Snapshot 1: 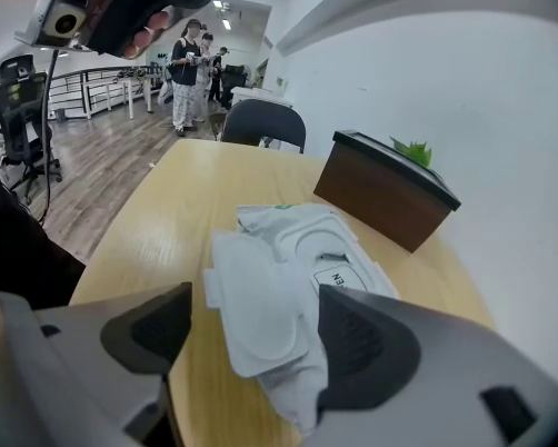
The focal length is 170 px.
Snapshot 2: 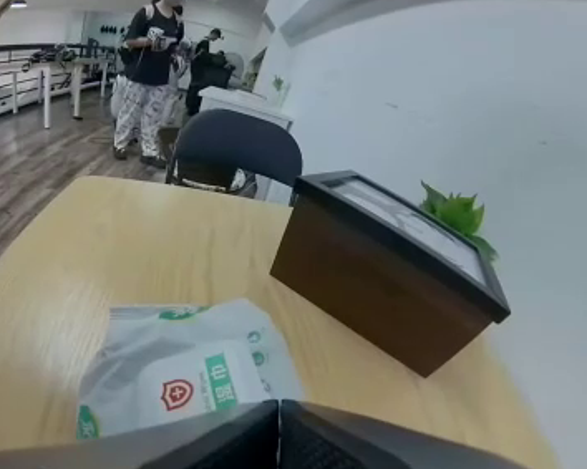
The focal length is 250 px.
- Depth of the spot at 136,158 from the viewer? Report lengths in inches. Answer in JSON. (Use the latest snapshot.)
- {"value_in": 85.8}
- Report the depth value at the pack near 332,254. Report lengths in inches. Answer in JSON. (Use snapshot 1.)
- {"value_in": 5.5}
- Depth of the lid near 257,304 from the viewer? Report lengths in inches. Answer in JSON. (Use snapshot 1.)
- {"value_in": 4.2}
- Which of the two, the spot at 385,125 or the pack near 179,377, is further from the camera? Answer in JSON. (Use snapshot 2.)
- {"value": "spot at 385,125"}
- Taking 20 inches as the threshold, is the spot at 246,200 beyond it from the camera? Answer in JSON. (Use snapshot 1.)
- {"value": false}
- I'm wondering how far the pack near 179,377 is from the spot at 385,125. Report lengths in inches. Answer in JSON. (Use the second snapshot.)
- {"value_in": 31.4}
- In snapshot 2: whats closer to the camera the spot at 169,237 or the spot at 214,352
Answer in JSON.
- {"value": "spot at 214,352"}
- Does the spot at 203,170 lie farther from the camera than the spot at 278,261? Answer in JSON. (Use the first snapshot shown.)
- {"value": true}
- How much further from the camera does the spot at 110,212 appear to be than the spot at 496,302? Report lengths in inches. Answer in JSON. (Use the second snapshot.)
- {"value_in": 4.4}
